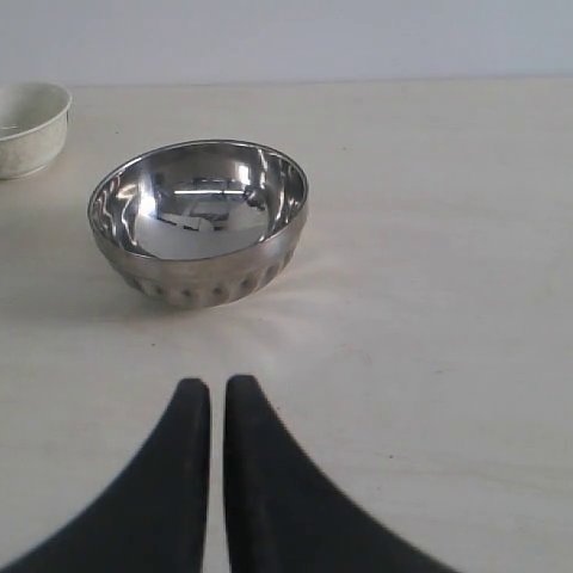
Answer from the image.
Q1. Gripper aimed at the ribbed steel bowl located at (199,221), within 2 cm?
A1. No.

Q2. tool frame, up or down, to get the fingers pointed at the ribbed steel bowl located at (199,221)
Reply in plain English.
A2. In the end effector's frame, pointing straight at the ribbed steel bowl located at (199,221) requires the gripper to move down.

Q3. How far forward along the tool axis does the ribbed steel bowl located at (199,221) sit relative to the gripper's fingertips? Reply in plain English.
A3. The along-axis distance from the fingertips to the ribbed steel bowl located at (199,221) works out to 10.5 in.

